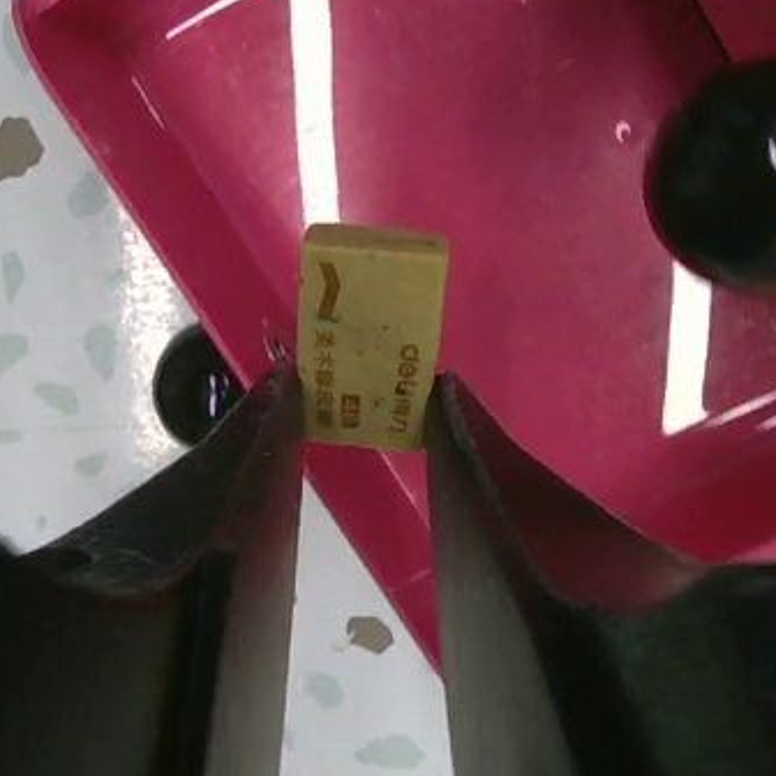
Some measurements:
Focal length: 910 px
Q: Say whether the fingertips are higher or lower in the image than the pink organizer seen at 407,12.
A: lower
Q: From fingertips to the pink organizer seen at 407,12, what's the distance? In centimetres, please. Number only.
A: 8.6
